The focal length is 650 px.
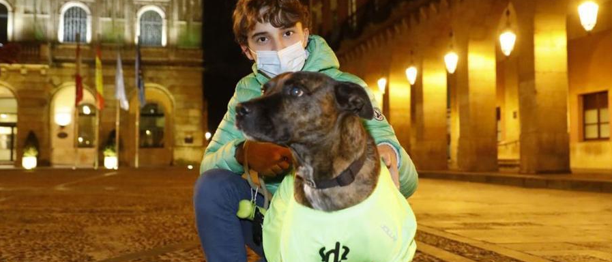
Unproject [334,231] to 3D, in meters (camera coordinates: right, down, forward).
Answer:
(0.09, 0.32, 2.08)

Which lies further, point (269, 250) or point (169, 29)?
point (169, 29)

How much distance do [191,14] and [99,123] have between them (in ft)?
27.3

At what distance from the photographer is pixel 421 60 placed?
22.4 metres

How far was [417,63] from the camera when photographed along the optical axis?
22.9 meters

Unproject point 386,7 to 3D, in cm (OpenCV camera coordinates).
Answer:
(301, -463, 2412)

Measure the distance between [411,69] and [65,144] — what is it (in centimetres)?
2217

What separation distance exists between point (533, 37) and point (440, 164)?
22.4 ft

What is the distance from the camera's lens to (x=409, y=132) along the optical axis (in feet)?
81.7

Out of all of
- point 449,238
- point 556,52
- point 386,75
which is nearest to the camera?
point 449,238

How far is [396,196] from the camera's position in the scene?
2221 millimetres

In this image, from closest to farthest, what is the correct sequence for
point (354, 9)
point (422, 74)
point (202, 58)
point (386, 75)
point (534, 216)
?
point (534, 216) < point (422, 74) < point (386, 75) < point (354, 9) < point (202, 58)

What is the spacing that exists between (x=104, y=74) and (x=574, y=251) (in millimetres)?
34053

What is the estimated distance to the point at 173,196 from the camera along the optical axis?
11.6 m

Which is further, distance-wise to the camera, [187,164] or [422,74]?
[187,164]

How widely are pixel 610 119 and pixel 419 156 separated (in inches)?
242

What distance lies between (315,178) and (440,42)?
20.1 meters

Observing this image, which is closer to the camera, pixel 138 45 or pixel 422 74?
pixel 422 74

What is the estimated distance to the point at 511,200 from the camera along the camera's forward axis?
990cm

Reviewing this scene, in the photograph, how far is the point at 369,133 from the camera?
7.90 ft

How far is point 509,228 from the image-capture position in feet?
20.7

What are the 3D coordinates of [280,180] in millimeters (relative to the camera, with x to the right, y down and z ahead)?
(-107, 211, 2763)

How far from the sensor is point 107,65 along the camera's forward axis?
3588cm
